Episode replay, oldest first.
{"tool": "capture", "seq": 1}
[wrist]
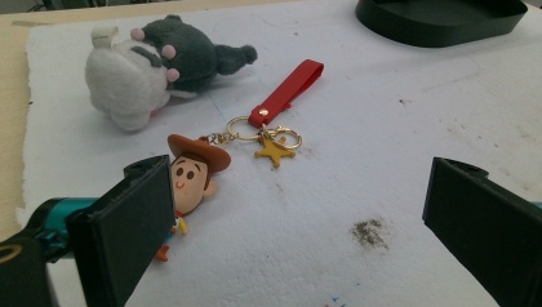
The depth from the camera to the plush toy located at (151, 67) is 7 inches.
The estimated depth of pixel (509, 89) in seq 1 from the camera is 12 inches.
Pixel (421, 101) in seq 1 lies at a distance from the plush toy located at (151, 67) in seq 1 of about 10 inches.
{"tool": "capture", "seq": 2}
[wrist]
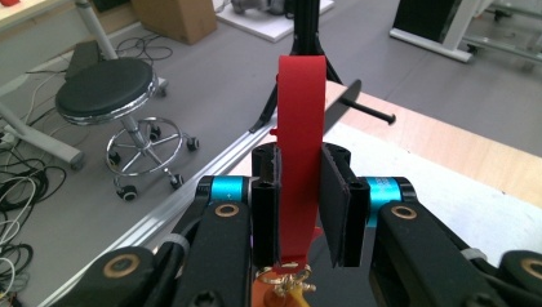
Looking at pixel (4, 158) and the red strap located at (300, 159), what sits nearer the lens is the red strap located at (300, 159).
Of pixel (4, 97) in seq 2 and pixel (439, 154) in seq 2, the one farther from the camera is pixel (4, 97) in seq 2.
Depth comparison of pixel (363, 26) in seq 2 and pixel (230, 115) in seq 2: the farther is pixel (363, 26) in seq 2.
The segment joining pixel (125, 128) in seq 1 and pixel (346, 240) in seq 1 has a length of 7 inches.
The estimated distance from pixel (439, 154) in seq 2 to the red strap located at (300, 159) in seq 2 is 17 inches.
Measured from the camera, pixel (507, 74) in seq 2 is 61 inches away.
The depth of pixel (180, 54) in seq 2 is 72 inches.
